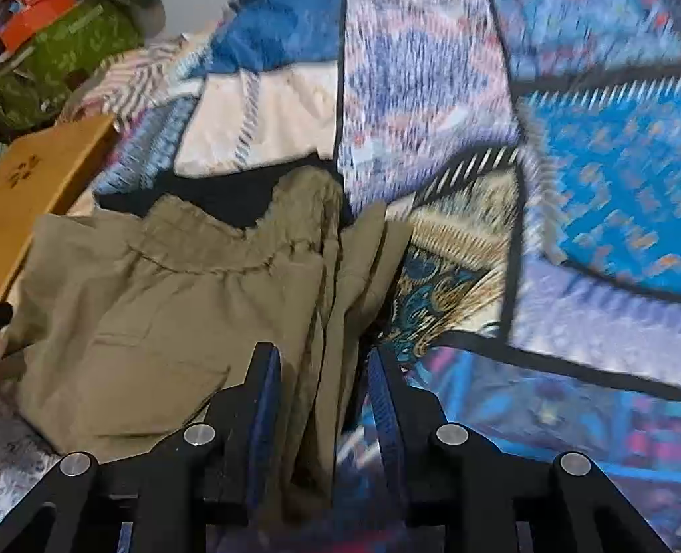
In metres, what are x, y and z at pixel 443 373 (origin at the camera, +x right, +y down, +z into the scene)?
(0.036, 0.034, 0.138)

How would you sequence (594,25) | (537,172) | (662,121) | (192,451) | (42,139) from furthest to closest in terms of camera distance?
(42,139) > (594,25) > (662,121) > (537,172) > (192,451)

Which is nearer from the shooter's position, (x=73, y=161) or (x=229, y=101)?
(x=229, y=101)

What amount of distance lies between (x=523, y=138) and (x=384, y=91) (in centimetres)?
20.5

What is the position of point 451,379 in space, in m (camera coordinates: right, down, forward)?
(0.039, 0.036, 0.136)

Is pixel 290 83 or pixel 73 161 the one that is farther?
pixel 73 161

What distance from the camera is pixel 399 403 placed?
0.092m

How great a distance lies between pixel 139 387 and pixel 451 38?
0.424 meters

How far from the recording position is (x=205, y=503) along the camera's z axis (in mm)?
64

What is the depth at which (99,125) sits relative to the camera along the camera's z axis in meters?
0.539

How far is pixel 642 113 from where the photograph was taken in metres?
0.269

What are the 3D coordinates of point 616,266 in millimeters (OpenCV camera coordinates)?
(125, -3, 155)

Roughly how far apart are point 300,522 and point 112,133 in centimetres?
61.3

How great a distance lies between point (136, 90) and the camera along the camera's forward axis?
640 mm

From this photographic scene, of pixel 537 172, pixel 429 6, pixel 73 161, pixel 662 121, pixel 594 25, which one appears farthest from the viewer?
pixel 73 161

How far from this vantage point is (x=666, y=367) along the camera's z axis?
131mm

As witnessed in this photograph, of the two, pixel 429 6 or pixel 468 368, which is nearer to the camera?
pixel 468 368

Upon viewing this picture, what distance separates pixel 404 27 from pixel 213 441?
44.3cm

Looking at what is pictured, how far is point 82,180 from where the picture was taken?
493mm

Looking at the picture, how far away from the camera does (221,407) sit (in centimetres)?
8.9

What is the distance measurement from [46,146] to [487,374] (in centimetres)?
74.6

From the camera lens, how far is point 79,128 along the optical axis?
0.555m

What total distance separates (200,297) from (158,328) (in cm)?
3.0
